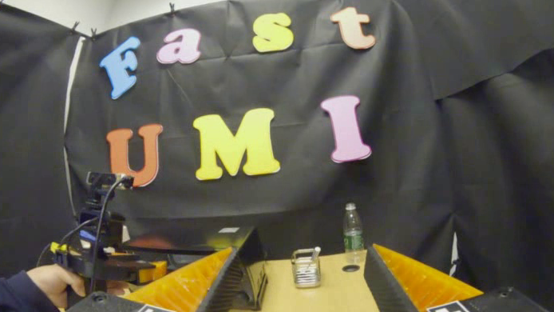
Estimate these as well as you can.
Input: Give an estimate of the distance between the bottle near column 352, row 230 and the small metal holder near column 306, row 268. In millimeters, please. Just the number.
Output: 198
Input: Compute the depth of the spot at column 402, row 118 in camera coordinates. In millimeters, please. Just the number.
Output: 952
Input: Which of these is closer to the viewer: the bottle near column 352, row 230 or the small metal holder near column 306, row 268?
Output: small metal holder
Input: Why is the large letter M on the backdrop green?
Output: The letter M on the backdrop is yellow, not green.
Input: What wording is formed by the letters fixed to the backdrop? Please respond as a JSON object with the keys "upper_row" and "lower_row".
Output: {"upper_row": "Fast", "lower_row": "UMI"}
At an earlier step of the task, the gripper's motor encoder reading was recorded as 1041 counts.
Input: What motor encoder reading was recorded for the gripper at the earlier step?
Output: 1041 counts
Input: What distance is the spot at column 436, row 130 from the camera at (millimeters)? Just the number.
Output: 892
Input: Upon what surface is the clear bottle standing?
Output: A light tan tabletop
